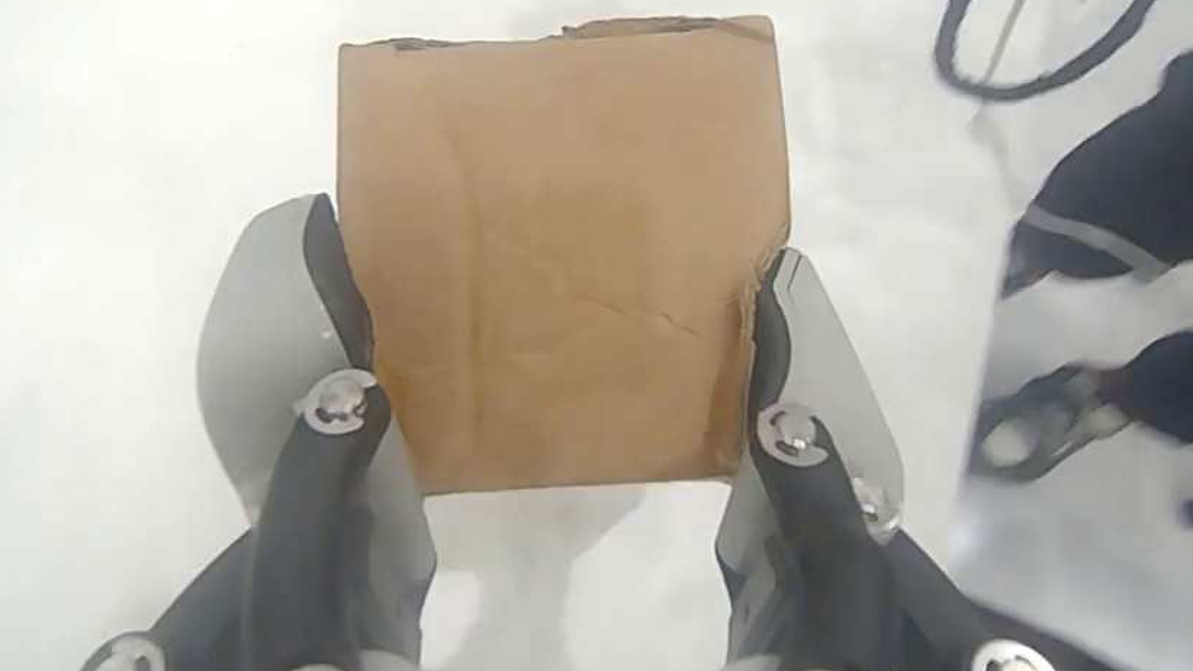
What would you say the width of the carton seen at x=563, y=199 is (m)?
=> 0.077
Range to the carton seen at x=563, y=199 (m)?
=> 0.122
